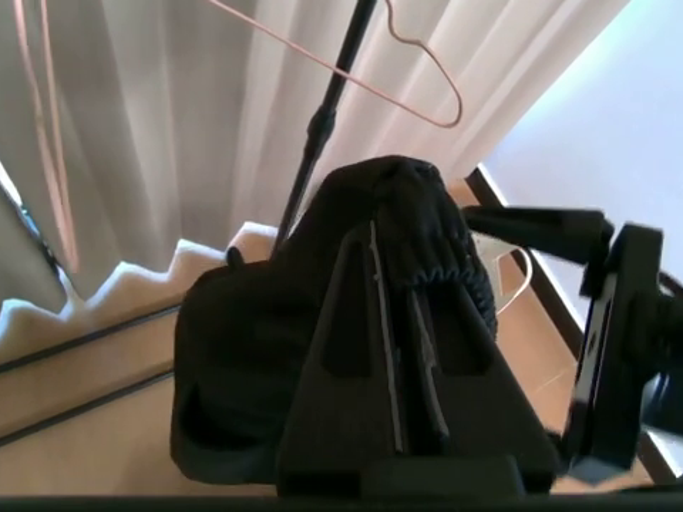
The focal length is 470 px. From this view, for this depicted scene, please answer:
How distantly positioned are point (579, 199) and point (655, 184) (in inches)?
9.33

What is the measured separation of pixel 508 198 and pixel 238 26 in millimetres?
1260

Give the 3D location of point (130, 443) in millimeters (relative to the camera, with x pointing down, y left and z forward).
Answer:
(460, 518, 1158)

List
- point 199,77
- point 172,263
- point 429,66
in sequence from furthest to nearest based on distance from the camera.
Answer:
point 172,263, point 429,66, point 199,77

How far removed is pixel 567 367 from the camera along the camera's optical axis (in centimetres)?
161.1

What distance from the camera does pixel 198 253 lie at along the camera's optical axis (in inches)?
56.39

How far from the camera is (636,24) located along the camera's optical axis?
1171 millimetres

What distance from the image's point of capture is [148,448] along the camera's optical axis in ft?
3.81

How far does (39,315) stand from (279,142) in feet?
2.55

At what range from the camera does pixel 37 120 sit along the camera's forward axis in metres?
0.71

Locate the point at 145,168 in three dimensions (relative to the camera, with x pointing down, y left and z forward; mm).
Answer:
(-169, 375, 906)

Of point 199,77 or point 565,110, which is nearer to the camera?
point 199,77

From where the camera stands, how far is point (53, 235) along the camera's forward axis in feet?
3.12

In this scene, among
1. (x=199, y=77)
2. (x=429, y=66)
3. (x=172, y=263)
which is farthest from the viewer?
(x=172, y=263)

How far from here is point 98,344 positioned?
4.075ft

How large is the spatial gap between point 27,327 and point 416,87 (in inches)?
45.39

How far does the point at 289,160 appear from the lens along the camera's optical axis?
119.7 cm

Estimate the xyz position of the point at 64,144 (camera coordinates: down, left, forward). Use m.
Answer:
(-0.190, 0.469, 0.803)

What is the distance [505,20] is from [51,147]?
0.96m

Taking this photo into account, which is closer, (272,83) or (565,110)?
(272,83)

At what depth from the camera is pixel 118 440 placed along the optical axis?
3.787ft

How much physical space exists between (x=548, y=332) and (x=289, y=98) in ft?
4.05

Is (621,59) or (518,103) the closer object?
(621,59)
